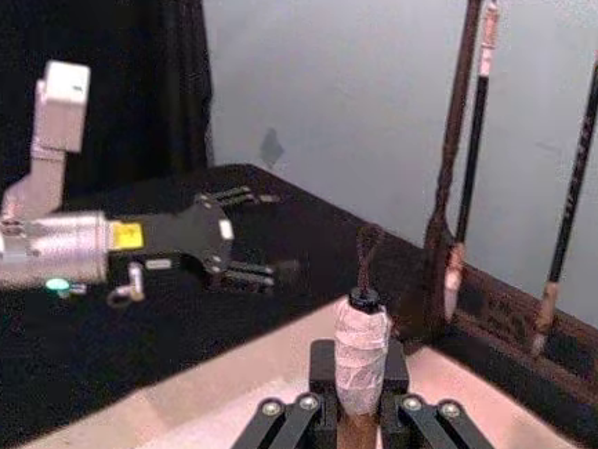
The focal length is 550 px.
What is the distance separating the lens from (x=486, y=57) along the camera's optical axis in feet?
1.237

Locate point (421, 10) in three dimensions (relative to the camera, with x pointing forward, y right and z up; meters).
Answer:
(0.611, 0.144, 0.251)

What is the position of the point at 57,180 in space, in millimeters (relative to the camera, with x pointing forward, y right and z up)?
(367, -159, 30)

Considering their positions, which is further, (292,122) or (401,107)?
(292,122)

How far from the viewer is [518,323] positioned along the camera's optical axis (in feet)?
1.404

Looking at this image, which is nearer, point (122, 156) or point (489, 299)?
point (489, 299)

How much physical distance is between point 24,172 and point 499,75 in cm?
80.2

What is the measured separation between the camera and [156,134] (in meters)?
1.074

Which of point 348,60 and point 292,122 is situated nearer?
point 348,60

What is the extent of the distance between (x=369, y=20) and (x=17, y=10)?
1.892 ft

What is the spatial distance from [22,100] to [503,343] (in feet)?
2.773

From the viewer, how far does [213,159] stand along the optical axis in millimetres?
1128

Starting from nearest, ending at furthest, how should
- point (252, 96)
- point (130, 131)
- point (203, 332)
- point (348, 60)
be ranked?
point (203, 332) → point (348, 60) → point (252, 96) → point (130, 131)

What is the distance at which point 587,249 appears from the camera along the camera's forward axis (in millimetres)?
534

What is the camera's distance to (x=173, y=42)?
98.7cm

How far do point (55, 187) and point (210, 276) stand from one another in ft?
0.427

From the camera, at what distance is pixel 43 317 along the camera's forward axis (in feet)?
1.955

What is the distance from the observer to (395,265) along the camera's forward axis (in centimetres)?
68.1

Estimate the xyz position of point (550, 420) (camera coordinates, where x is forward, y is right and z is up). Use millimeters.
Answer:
(445, 207, -161)

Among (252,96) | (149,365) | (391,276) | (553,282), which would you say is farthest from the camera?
(252,96)

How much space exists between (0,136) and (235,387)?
2.235 ft

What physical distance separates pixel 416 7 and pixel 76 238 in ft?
1.473

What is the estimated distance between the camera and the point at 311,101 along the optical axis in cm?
82.4
